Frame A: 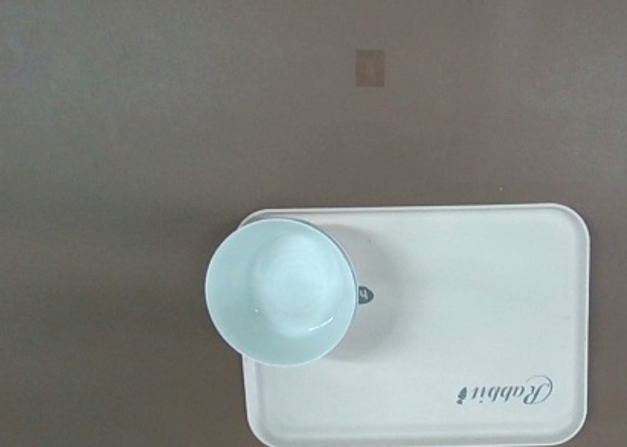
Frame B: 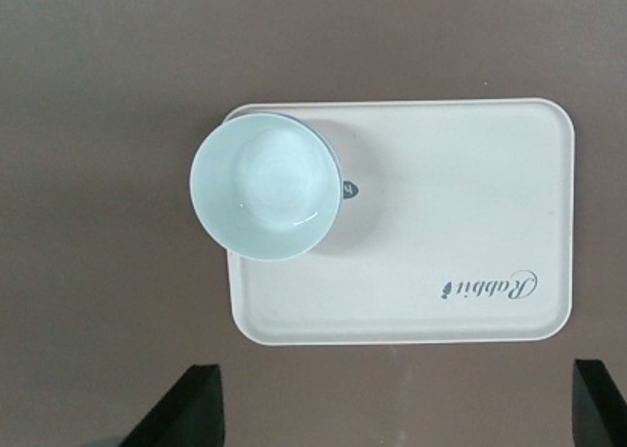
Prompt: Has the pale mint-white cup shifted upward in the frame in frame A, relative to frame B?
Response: no

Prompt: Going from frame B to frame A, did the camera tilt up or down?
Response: up

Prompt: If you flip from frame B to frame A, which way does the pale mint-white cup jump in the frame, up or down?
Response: down

